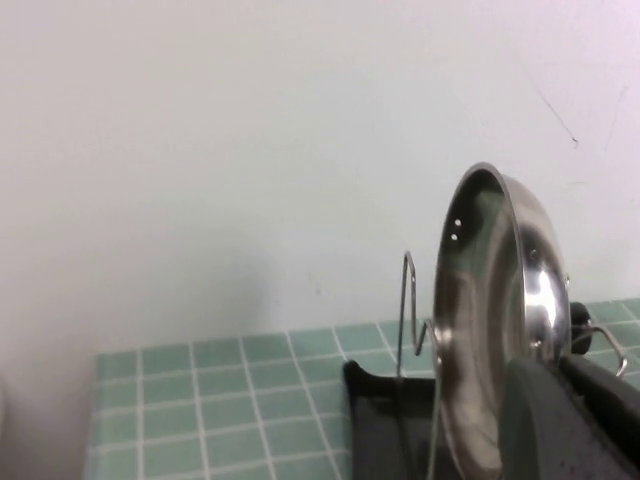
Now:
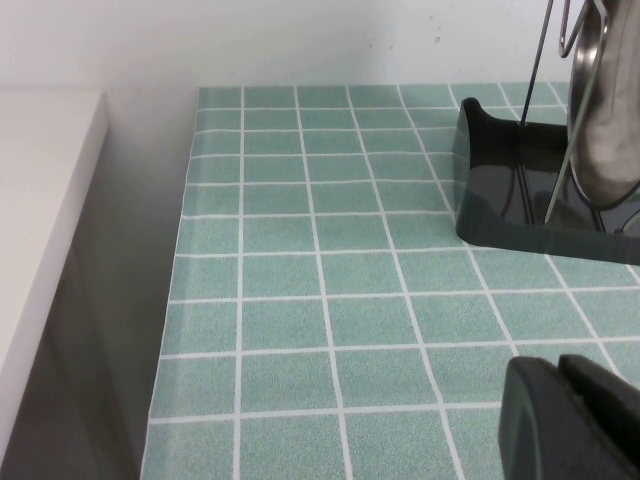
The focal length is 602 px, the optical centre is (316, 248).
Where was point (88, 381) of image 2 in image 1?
out of view
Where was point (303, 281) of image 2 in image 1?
out of view
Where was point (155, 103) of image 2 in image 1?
[50, 373]
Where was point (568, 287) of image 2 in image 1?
out of view
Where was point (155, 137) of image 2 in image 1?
[50, 403]
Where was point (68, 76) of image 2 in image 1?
out of view
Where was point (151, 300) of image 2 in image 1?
out of view
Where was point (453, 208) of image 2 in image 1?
out of view
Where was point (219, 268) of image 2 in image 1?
out of view
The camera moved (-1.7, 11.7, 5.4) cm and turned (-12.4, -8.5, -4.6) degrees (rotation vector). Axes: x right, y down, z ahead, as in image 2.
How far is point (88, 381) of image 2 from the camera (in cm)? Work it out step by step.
Same point in image 1: out of view, so can't triangulate
Estimated depth ≈ 82.9 cm
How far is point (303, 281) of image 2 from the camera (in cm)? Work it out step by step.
Same point in image 1: out of view, so can't triangulate
Estimated depth ≈ 38.3 cm
